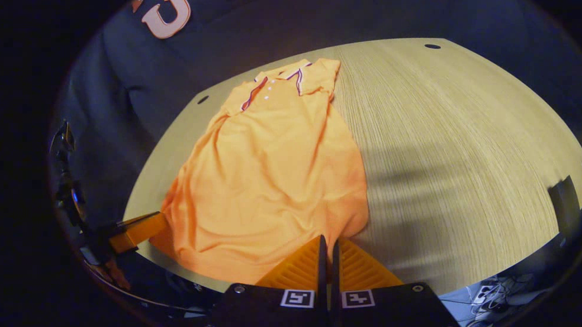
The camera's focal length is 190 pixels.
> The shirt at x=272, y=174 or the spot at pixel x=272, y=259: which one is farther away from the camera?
shirt at x=272, y=174
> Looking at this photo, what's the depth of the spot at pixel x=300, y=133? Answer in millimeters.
273
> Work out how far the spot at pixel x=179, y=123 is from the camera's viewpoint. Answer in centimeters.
58.3
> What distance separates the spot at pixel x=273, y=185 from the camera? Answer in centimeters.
23.2
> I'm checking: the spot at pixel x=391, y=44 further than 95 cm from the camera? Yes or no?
No
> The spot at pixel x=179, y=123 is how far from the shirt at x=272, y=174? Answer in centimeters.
53.8
